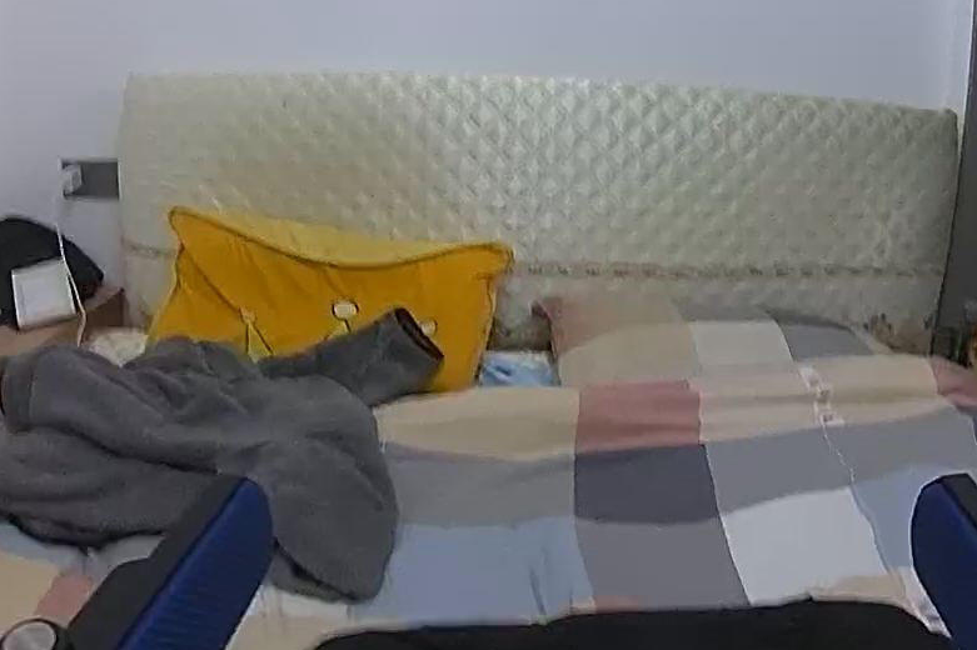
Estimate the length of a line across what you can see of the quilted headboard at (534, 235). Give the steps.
Real span ≈ 50.6 cm
Edges: (531, 342), (539, 78)
Apparent span = √((539 - 531)² + (342 - 78)²) = 264 px
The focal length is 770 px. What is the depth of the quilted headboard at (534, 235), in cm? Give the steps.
Depth = focal length · real span / apparent span = 770 · 50.6 / 264 = 147.6 cm
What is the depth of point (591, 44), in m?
1.486
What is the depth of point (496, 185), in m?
1.443
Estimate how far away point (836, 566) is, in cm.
80.4
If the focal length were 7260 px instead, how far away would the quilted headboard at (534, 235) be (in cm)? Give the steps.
Depth = focal length · real span / apparent span = 7260 · 50.6 / 264 = 1391.5 cm
